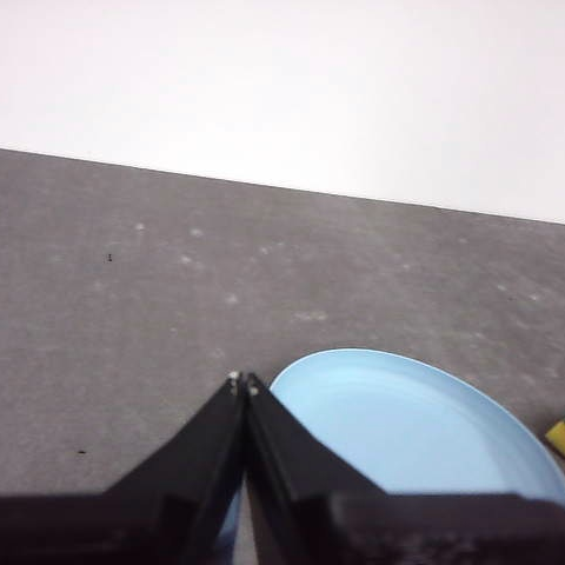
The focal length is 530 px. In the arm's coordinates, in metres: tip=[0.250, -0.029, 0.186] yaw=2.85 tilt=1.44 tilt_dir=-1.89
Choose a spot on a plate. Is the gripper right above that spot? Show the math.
Plate: at (412, 431)
Where the gripper would land: below the picture
Offset right in the picture ≈ 0.162 m
Offset up in the picture ≈ 0.192 m
Picture right, in the arm's axes = (cos(yaw), sin(yaw)) = (cos(2.85), sin(2.85)) = (-0.958, 0.287)
Picture up, in the arm's axes = (-sin(yaw), cos(yaw)) = (-0.287, -0.958)
Move = offset right × picture right + offset up × picture up = 0.162 × (-0.958, 0.287) + 0.192 × (-0.287, -0.958) = (-0.210, -0.137) m
Goal = tip + move = (0.250, -0.029) + (-0.210, -0.137) = (0.040, -0.166) m
Length of the move = √((-0.210)² + (-0.137)²) = 0.251 m
Lined up (within 0.02 m)? 0.251 ≥ 0.02, so no
